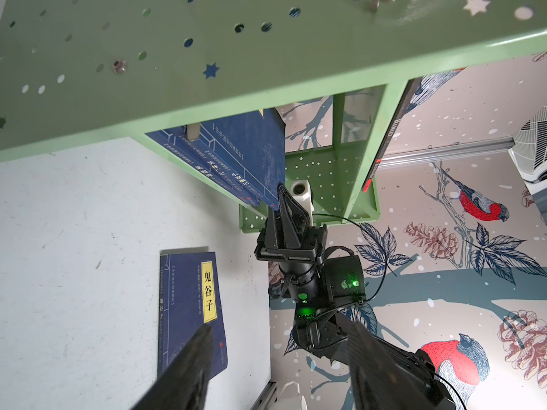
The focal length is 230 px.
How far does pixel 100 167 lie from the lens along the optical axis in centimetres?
24.8

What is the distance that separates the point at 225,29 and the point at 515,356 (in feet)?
3.40

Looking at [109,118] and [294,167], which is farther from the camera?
[294,167]

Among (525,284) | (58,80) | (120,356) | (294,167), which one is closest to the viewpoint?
(58,80)

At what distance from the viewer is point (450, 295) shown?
2.429 ft

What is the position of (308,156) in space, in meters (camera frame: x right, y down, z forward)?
(0.096, -0.125, 0.624)

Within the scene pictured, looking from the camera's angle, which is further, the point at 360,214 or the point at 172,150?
the point at 360,214

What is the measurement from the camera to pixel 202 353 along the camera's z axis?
0.08 metres

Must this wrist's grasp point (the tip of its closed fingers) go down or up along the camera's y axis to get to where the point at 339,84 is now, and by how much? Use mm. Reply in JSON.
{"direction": "up", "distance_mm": 101}

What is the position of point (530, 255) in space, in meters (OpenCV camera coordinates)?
(0.817, 0.149, 0.712)

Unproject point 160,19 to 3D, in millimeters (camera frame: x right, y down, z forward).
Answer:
(-67, -103, 137)

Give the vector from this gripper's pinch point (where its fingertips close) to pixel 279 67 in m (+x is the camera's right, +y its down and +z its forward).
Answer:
(0.001, -0.110, 0.014)

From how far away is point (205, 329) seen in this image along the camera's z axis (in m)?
0.09

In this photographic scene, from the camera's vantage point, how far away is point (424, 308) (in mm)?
750

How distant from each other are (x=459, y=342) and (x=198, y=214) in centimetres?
85.4

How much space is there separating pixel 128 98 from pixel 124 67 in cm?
2.2

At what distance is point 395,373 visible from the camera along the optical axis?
66mm

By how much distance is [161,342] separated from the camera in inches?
11.89

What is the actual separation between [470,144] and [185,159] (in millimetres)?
1079

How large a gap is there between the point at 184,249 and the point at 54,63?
27.3cm

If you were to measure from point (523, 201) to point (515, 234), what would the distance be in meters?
0.12

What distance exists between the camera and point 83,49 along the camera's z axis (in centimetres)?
14.8

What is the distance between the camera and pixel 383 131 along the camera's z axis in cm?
15.3

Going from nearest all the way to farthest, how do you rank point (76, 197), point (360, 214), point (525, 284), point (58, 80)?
point (58, 80) → point (76, 197) → point (360, 214) → point (525, 284)

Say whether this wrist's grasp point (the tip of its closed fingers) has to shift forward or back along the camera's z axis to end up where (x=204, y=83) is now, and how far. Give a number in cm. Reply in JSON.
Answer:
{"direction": "forward", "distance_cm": 2.3}

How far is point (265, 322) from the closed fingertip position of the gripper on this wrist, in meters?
0.74
